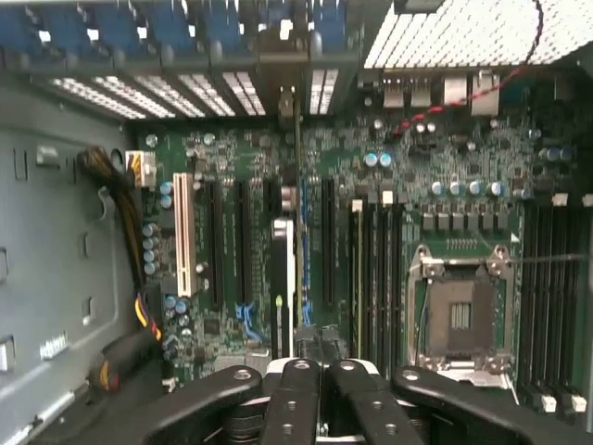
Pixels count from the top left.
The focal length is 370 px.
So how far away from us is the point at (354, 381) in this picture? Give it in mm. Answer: About 101 mm.
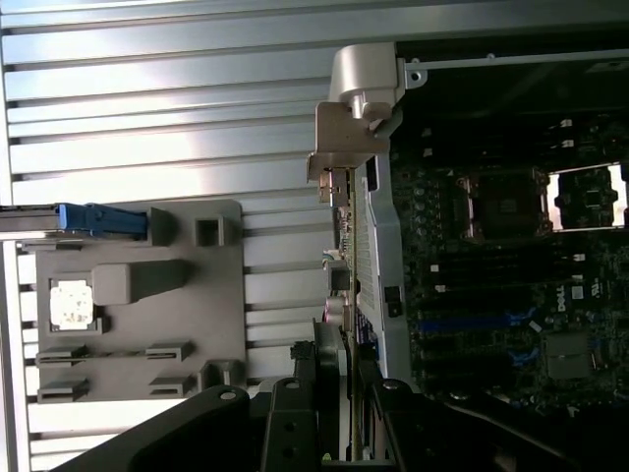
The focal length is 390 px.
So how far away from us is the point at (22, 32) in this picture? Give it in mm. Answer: About 423 mm.
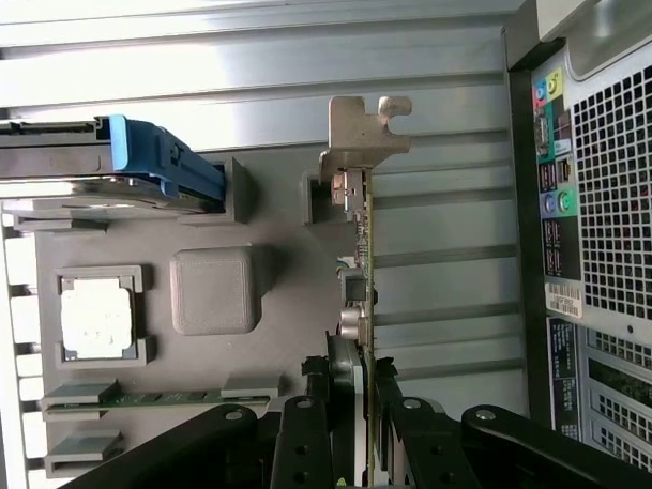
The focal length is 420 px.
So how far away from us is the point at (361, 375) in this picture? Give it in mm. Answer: About 136 mm.
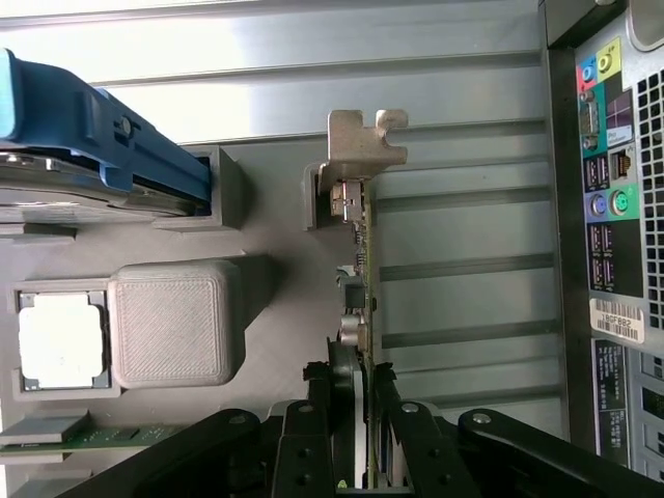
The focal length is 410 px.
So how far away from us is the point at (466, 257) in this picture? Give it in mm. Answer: About 239 mm.
